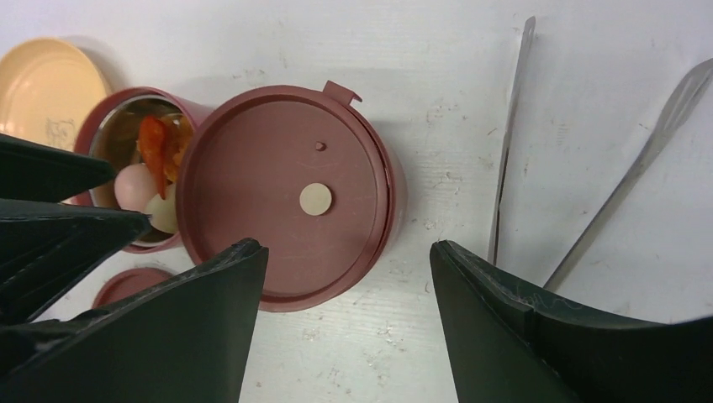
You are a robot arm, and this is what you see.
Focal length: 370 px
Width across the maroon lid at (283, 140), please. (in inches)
5.7 inches.
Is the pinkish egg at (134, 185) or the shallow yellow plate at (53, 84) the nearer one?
The pinkish egg.
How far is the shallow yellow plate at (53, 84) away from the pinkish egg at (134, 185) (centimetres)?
20.1 centimetres.
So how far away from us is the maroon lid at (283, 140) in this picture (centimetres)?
24.7 centimetres.
